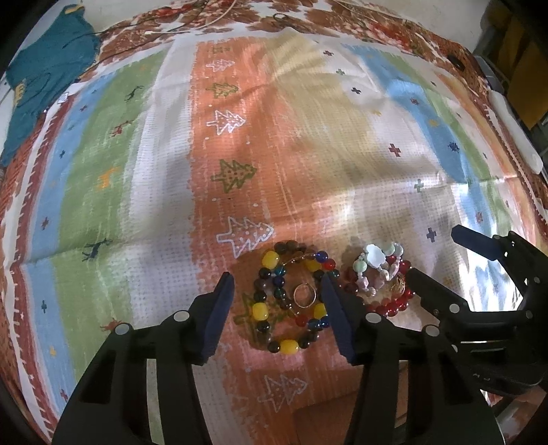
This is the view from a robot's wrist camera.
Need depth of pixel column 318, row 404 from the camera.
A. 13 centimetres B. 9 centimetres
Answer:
A.
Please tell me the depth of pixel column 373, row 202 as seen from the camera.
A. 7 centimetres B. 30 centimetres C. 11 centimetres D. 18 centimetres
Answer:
D.
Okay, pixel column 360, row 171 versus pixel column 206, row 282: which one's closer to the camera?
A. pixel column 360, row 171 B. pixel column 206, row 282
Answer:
B.
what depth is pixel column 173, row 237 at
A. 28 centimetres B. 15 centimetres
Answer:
B.
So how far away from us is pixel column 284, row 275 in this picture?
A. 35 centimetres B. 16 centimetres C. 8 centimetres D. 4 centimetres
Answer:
B.
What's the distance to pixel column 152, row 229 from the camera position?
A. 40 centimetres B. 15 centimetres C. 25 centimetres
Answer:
B.
